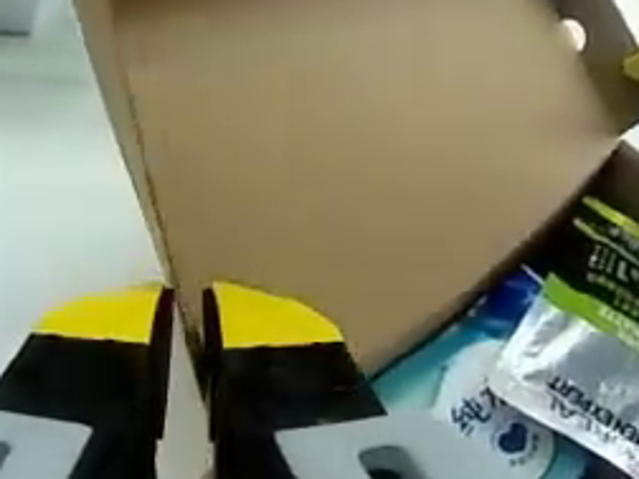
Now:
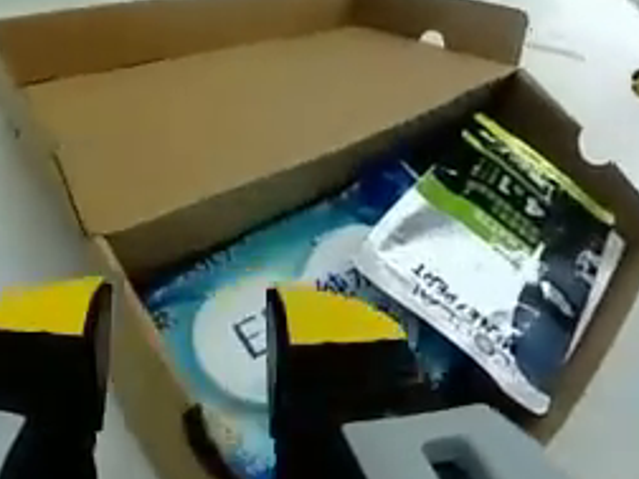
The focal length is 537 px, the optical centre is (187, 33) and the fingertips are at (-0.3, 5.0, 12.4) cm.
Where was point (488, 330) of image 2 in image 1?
[622, 429]
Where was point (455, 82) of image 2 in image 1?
[565, 169]
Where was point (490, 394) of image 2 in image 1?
out of view
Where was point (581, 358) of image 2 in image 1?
out of view
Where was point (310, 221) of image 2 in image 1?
[441, 346]
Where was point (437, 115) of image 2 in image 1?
[555, 211]
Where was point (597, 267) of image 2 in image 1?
out of view
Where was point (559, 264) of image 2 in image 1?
out of view
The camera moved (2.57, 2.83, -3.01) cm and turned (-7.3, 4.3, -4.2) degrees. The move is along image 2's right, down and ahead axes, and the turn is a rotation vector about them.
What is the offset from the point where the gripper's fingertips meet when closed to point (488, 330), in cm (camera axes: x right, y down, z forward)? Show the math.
In image 1: (622, 429)
Lens distortion: too large to triangulate
Depth ≈ 17.5 cm
Right of the camera ≈ 12.7 cm
Down from the camera ≈ 12.5 cm
Offset = (right, down, depth) − fingertips = (12.7, 12.5, 17.5) − (-0.3, 5.0, 12.4) = (13.0, 7.5, 5.1) cm
If I closed now, would that point be between the fingertips? no
